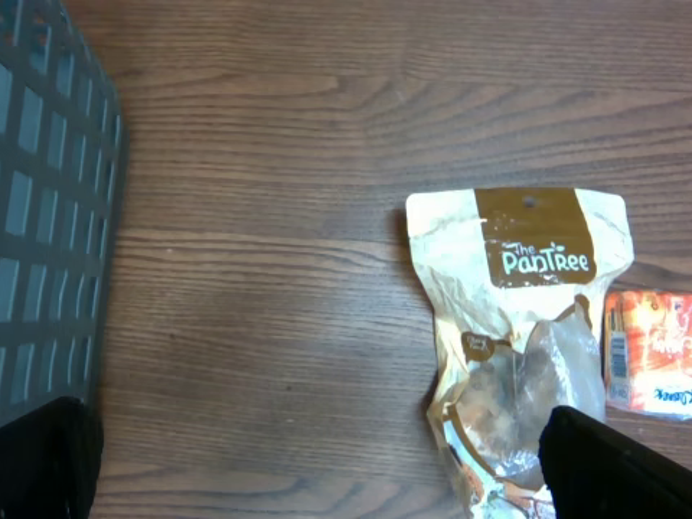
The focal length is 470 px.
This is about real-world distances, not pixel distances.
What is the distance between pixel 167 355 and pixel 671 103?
1.330 feet

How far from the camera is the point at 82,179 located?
9.96 inches

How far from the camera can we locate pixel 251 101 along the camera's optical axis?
1.124ft

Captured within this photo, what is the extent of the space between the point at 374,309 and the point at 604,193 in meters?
0.170

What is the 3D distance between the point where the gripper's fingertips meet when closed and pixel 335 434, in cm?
23.7

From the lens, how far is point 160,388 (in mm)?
315

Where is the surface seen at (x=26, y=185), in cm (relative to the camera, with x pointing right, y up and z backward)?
(-14.0, 3.3, -19.5)

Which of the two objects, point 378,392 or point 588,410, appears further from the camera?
point 378,392

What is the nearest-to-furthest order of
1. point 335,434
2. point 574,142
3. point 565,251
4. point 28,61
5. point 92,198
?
point 28,61 → point 92,198 → point 565,251 → point 335,434 → point 574,142

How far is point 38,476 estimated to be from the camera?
0.076m

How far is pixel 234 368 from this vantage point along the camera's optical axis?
0.319m

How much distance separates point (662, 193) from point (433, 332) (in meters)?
0.193

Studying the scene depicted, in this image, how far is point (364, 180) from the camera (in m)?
0.338

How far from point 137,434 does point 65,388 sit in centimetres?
7.3

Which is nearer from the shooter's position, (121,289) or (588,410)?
(588,410)

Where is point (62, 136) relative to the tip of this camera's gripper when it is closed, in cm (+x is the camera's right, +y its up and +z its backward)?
(-13.5, 9.6, -13.0)

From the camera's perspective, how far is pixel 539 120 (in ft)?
1.145

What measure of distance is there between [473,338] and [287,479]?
15.5 centimetres

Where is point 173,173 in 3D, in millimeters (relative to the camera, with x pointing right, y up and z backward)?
(-126, 63, -334)

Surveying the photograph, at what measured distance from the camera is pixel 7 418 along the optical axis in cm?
19.6

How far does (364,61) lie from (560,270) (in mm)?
202

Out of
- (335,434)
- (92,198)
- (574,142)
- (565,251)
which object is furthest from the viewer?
(574,142)

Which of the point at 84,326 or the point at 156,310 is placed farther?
the point at 156,310

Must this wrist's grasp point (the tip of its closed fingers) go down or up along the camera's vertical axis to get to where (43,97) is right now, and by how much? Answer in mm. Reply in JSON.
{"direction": "up", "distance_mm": 108}

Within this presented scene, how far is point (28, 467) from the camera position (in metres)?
0.073

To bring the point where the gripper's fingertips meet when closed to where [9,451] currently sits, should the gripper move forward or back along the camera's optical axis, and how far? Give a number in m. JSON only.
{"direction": "back", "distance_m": 0.026}

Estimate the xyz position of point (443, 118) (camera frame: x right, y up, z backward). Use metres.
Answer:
(0.070, 0.102, -0.346)
